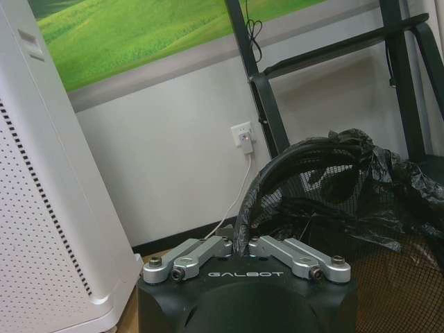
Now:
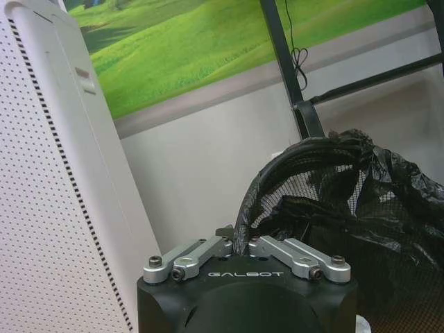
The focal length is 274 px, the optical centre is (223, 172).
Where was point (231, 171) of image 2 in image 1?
[191, 144]
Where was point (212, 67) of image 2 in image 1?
[170, 39]
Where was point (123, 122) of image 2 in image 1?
[78, 94]
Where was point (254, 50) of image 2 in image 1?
[212, 22]
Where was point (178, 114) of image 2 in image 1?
[137, 86]
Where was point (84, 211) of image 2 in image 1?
[37, 180]
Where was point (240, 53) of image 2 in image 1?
[198, 25]
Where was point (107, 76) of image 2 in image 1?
[59, 45]
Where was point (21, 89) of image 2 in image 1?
out of view
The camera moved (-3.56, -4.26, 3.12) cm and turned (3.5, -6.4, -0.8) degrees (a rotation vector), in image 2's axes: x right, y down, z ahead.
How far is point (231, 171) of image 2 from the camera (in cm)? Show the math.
Match in image 1: (191, 144)
Lens distortion: small
Corrected for the turn = (191, 144) rotated by (-3.5, 6.4, 0.8) degrees = (222, 161)
Shift in y = 161 - 171 = -10 px
Pixels from centre = 161 - 172 = -11 px
Depth = (focal length · move down - pixels from centre · move ahead) / shift = (274 · (-4.26) - (-11) · 3.12) / (-10) = (-1167.24 - (-34.32)) / (-10) = -1132.92 / (-10) = 113.3 cm
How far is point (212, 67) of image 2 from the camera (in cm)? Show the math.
Match in image 1: (170, 39)
Lens distortion: small
Corrected for the turn = (170, 39) rotated by (-3.5, 6.4, 0.8) degrees = (204, 60)
Shift in x = 204 - 212 = -8 px, too small to triangulate
Estimated depth ≈ 107.2 cm
